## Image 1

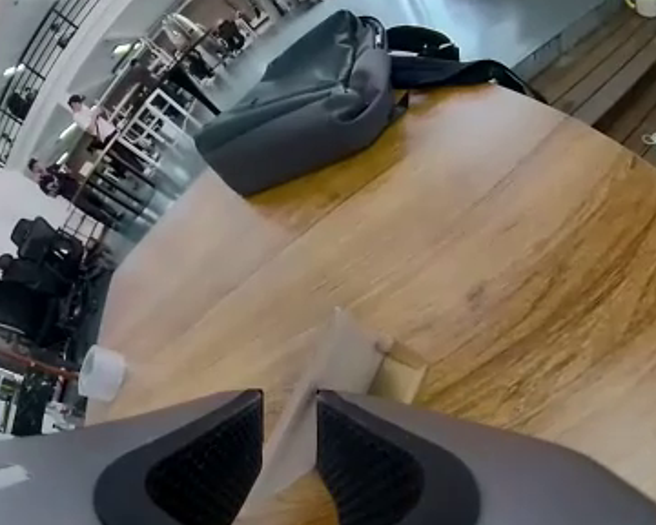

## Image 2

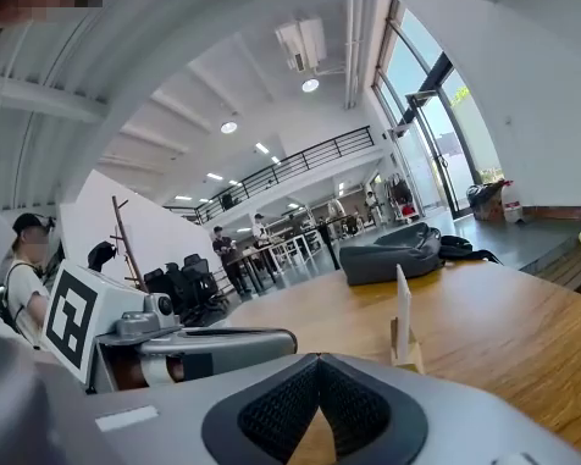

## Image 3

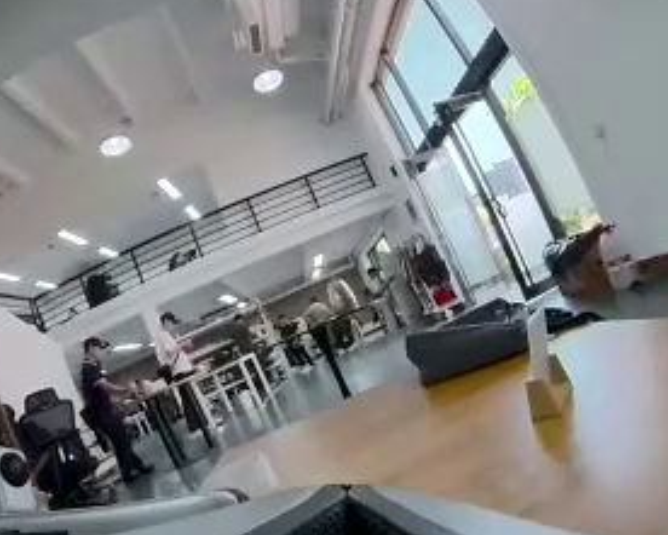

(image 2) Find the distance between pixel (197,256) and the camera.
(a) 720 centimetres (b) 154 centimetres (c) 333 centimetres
(c)
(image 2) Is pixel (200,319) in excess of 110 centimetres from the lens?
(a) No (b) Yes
(b)
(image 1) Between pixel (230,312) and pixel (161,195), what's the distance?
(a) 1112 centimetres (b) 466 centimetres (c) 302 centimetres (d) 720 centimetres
(c)
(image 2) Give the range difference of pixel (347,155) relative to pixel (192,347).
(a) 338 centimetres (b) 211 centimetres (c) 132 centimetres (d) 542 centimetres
(d)
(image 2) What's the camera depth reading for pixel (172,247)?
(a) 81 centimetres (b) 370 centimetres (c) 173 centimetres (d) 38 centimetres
(b)
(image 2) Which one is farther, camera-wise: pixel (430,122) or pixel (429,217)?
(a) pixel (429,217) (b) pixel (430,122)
(a)
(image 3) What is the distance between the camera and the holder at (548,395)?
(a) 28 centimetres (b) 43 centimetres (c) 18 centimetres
(b)
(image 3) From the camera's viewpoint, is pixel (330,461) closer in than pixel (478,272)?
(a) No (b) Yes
(b)
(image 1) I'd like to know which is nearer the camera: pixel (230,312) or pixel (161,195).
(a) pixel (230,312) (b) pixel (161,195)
(a)
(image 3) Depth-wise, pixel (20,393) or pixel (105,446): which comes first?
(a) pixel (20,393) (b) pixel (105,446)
(a)
